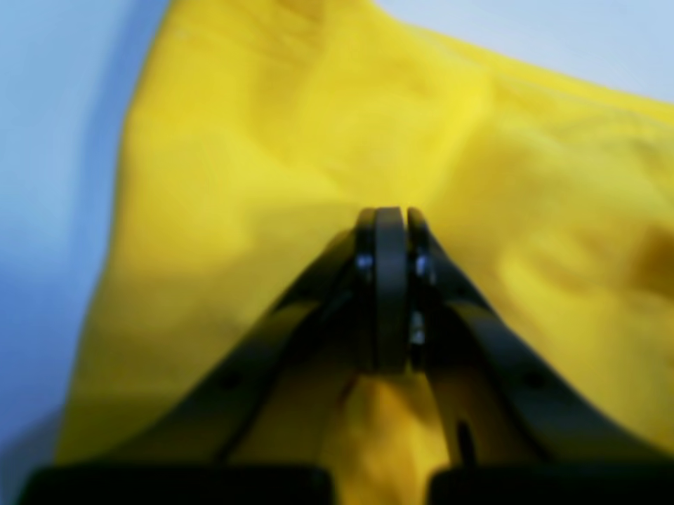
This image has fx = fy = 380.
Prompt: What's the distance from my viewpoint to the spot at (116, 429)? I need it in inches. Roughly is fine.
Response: About 4 in.

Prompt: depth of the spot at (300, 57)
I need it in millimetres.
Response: About 133 mm.

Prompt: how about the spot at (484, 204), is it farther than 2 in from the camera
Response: Yep.

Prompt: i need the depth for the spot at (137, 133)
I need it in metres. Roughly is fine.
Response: About 0.12 m.

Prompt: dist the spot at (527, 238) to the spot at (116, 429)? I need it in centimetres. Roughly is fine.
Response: About 14 cm.

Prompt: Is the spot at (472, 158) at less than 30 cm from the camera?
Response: Yep.

